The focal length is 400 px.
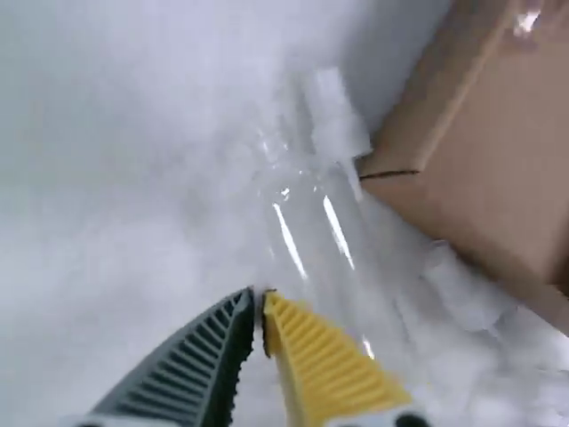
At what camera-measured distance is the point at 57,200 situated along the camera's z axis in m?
0.152

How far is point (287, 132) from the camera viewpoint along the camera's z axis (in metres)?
0.171

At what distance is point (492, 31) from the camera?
0.453 ft

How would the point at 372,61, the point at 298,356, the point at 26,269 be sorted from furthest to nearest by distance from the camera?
the point at 372,61 → the point at 26,269 → the point at 298,356

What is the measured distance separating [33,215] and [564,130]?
247mm

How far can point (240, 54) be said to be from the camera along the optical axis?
0.538 ft

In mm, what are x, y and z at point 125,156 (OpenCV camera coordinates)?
(-62, -23, 157)

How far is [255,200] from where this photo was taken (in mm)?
170

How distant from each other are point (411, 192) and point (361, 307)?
62 millimetres

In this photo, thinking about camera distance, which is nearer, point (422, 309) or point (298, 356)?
point (298, 356)

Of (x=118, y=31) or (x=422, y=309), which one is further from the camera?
(x=422, y=309)

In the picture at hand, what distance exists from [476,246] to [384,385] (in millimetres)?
102

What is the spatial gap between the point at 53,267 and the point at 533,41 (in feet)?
0.778

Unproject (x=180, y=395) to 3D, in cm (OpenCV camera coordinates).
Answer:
(-2.1, 3.6, 8.1)

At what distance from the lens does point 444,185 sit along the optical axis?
0.615 ft

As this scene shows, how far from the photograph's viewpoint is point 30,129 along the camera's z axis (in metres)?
0.148

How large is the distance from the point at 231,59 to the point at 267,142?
3.6 cm

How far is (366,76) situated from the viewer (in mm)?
179

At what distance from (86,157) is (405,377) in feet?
0.569

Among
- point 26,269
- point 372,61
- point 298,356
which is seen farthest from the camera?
point 372,61

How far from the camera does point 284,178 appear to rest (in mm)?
172

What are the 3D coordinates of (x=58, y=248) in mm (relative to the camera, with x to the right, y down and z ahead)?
(-86, 13, 154)
